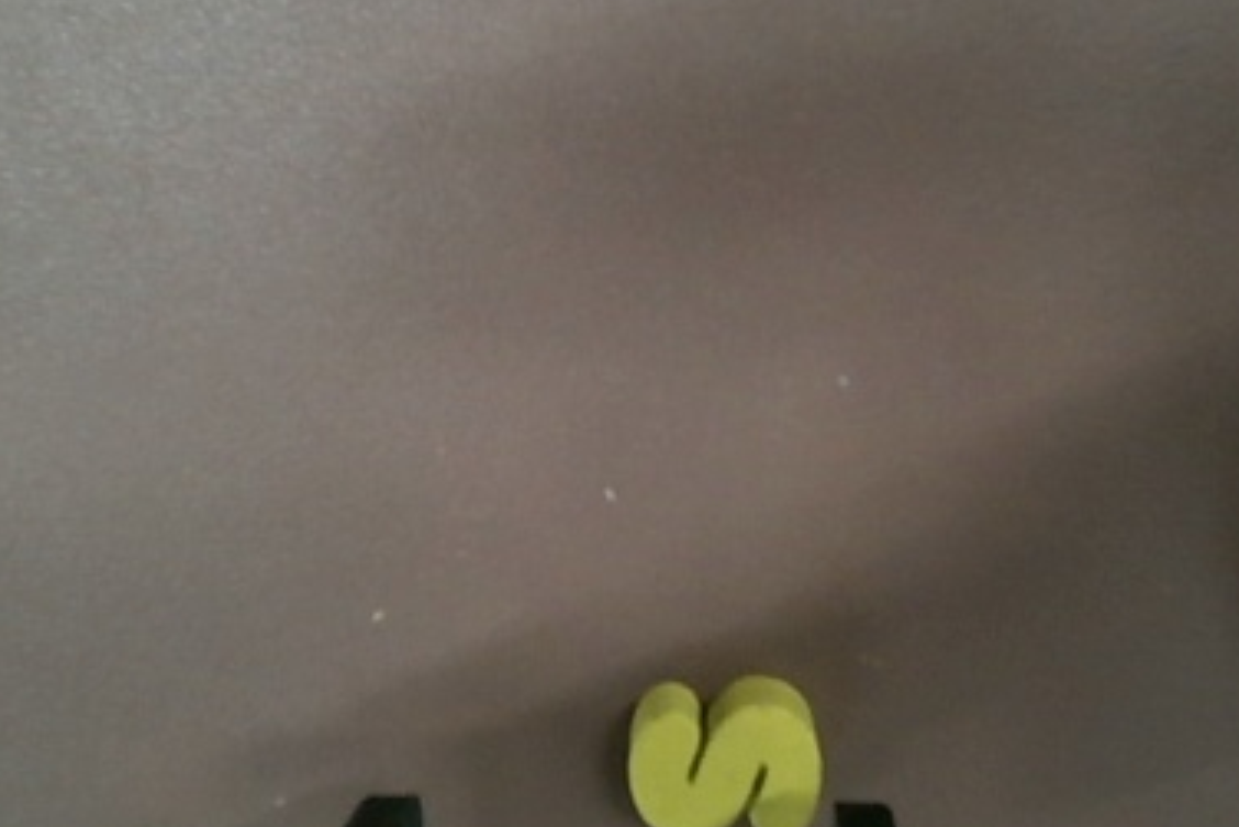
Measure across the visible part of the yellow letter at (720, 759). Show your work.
Physical size ≈ 2.4 cm
Edge pixels: (631, 759), (822, 759)
Size in pixels = 822 - 631 = 191 px
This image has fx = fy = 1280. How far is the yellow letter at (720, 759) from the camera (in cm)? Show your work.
Distance from the camera = focal length × physical size / size in pixels = 1280 × 2.4 / 191 = 16.1 cm
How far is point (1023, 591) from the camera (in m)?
0.166
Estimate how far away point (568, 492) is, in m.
0.161
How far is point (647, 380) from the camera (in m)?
0.158
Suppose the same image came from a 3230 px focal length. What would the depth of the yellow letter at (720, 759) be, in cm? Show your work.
Distance from the camera = focal length × physical size / size in pixels = 3230 × 2.4 / 191 = 40.6 cm
